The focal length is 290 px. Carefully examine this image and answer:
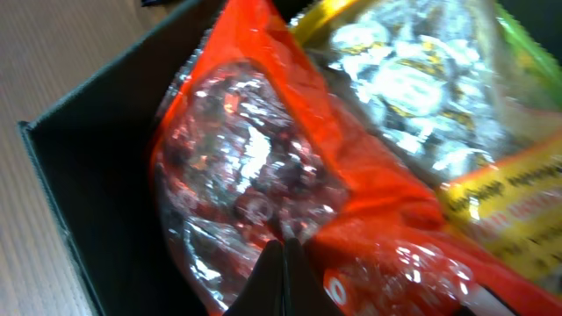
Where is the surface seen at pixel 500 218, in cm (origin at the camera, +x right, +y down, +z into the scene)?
(6.6, 1.8, 8.3)

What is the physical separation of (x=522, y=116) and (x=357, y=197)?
0.188 ft

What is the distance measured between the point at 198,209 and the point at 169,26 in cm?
6.6

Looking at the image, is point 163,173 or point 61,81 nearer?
point 163,173

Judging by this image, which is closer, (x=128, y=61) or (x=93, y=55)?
(x=128, y=61)

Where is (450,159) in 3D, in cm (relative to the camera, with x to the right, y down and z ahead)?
(5.6, 0.1, 9.2)

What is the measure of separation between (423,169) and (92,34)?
0.770 ft

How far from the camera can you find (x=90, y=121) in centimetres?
11.3

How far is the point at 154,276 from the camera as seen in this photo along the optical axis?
0.110m

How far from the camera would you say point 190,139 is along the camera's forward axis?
0.356 ft

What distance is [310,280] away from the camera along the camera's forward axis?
6.7 cm

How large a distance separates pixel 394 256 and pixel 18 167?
25.0cm

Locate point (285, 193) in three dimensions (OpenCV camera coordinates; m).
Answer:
(0.003, 0.012, 0.096)

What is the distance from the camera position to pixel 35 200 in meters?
0.193

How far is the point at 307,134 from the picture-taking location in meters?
0.094

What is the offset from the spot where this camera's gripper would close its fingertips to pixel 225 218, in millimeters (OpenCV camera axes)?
(-19, -13, 7)

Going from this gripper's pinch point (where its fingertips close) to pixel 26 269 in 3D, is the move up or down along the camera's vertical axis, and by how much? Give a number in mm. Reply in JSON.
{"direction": "down", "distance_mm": 40}

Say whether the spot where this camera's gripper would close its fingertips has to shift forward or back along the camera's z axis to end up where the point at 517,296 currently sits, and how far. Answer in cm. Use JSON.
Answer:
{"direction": "back", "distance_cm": 2.4}

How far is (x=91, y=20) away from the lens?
0.208 meters

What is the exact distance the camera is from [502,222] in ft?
0.272

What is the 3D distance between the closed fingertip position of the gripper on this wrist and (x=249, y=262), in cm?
1.0

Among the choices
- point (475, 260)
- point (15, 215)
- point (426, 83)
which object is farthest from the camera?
point (15, 215)

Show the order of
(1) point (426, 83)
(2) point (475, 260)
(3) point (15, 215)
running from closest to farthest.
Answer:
(2) point (475, 260) < (1) point (426, 83) < (3) point (15, 215)

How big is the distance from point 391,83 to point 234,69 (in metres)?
0.056

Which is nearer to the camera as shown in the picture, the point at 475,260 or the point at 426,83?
the point at 475,260

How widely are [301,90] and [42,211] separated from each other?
0.201 meters

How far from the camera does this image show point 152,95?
4.67 inches
